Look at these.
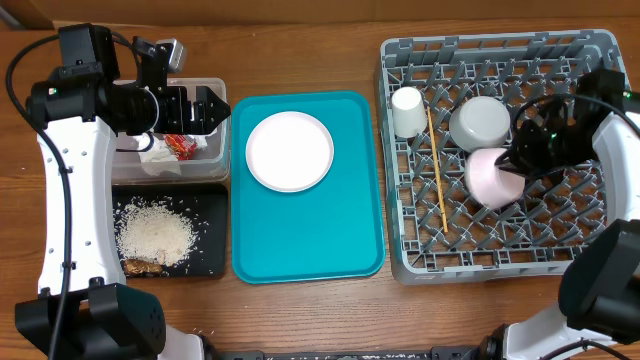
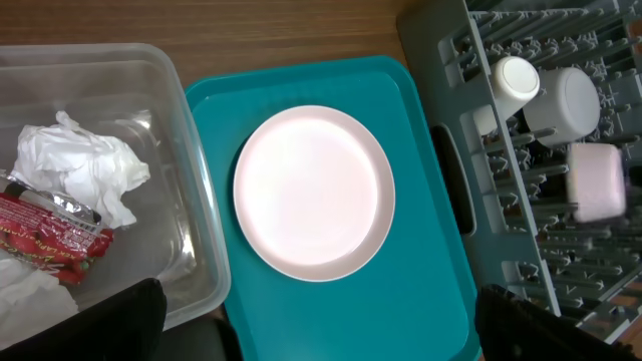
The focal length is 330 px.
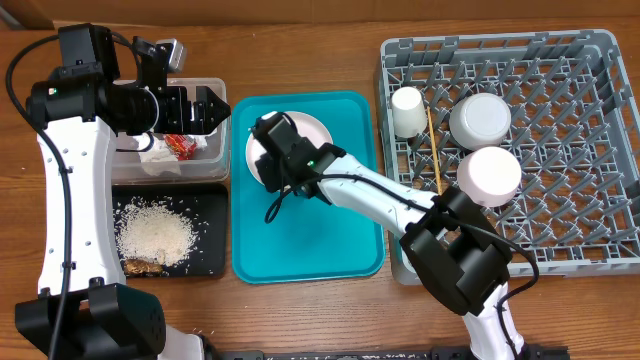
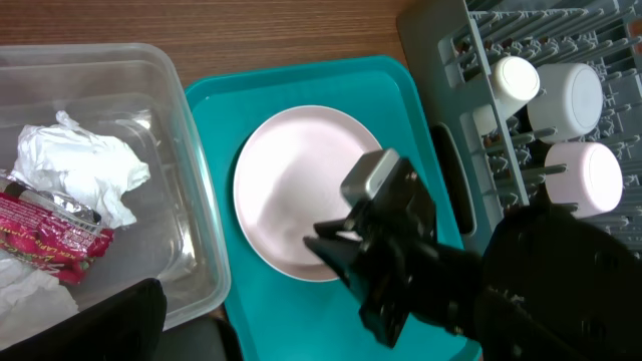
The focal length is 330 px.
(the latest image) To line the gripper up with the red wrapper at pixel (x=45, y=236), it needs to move 0.195 metres left.
